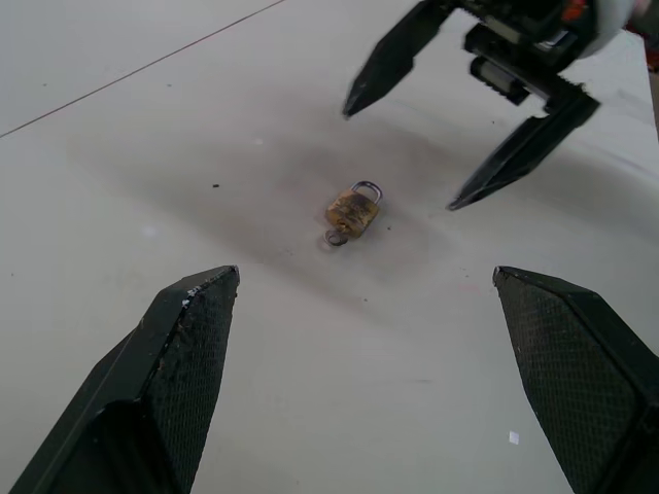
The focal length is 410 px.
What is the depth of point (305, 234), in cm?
21.1
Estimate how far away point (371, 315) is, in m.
0.189
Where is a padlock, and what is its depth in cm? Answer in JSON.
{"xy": [353, 211], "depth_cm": 21.7}
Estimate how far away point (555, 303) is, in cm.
7.6
